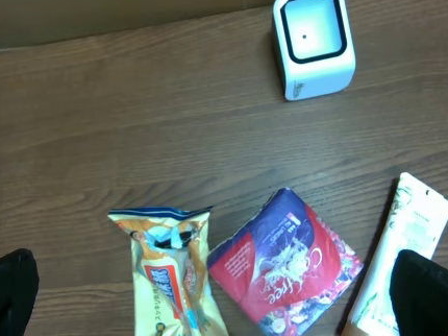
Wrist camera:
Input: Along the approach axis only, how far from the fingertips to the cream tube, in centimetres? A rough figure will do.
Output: Roughly 25 cm.
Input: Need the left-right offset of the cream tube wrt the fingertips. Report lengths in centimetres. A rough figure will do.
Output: Roughly 25 cm right for the cream tube.
